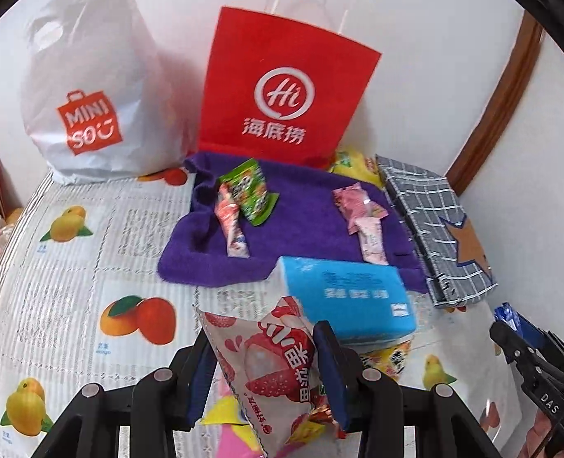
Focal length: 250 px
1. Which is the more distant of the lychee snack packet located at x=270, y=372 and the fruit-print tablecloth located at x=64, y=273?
the fruit-print tablecloth
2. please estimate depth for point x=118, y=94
23.2 centimeters
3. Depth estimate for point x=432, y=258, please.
36.2 centimeters
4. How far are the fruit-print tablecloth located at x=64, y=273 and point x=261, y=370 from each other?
27.2 centimeters
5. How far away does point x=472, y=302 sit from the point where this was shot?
37.4 centimeters
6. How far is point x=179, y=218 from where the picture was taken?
31.9 centimeters
